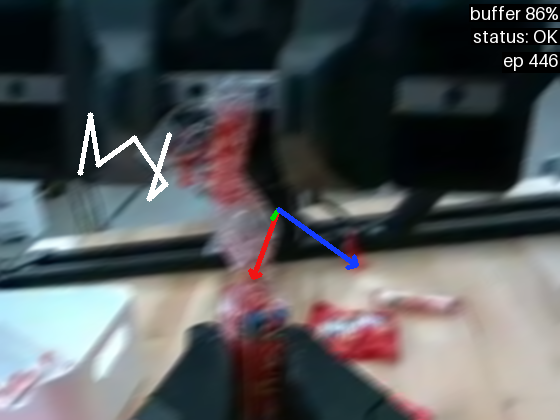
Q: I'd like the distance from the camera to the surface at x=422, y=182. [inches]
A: About 7.4 inches.
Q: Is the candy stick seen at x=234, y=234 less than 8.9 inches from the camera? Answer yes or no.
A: Yes.
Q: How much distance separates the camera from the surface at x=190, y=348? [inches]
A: About 3.6 inches.
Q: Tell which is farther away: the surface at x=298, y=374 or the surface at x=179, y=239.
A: The surface at x=179, y=239.
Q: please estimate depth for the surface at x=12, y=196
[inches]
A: About 139.7 inches.
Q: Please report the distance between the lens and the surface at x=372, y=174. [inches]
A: About 6.5 inches.
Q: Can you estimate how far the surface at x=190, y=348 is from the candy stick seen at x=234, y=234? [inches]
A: About 0.9 inches.
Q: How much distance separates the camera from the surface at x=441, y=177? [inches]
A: About 7.4 inches.
